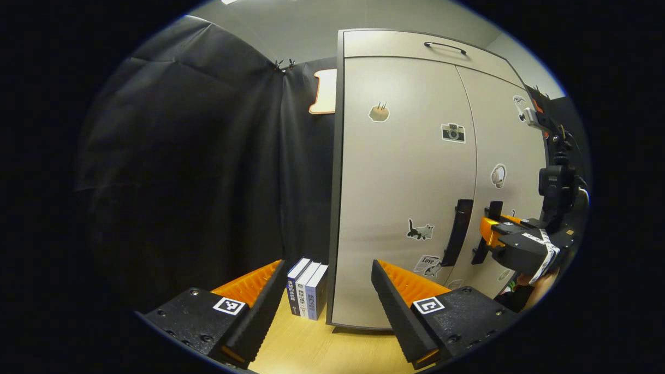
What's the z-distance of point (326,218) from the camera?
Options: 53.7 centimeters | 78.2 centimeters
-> 78.2 centimeters
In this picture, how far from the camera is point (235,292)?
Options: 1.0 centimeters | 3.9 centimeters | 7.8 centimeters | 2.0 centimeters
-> 7.8 centimeters
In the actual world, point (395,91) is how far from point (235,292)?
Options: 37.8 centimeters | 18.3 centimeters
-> 37.8 centimeters
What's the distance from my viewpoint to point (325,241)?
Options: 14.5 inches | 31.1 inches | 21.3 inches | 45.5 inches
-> 31.1 inches
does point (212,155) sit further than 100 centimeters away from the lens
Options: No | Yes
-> No
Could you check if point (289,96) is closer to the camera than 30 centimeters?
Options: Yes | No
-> No
